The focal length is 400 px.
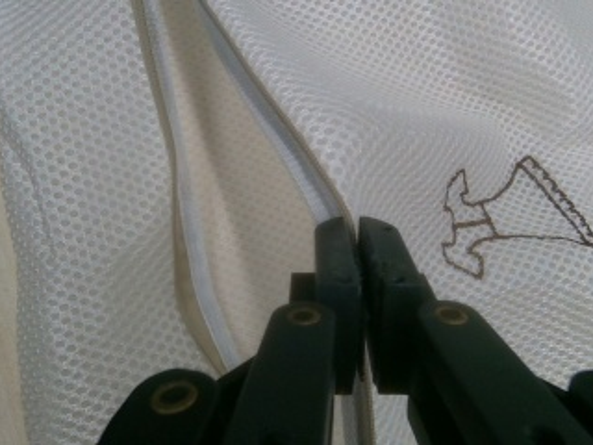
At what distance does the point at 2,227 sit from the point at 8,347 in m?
0.047

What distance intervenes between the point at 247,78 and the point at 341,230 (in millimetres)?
81

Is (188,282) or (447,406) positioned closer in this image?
(447,406)

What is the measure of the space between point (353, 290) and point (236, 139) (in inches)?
4.20

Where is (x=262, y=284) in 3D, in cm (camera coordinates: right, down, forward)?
(-1.4, 2.6, 16.7)

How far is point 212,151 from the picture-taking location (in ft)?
0.565

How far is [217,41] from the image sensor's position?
16.2cm

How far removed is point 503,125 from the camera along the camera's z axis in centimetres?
19.2

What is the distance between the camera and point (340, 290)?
8.1 centimetres

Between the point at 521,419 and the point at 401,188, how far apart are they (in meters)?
0.129

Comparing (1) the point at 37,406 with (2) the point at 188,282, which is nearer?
(1) the point at 37,406

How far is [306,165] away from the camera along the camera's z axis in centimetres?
14.0

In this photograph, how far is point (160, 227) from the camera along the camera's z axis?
15.3 cm

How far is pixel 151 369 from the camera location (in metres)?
0.138

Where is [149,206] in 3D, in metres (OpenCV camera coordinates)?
(-0.053, -0.006, 0.148)

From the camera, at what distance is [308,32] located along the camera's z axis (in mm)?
187

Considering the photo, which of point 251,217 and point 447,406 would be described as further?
point 251,217

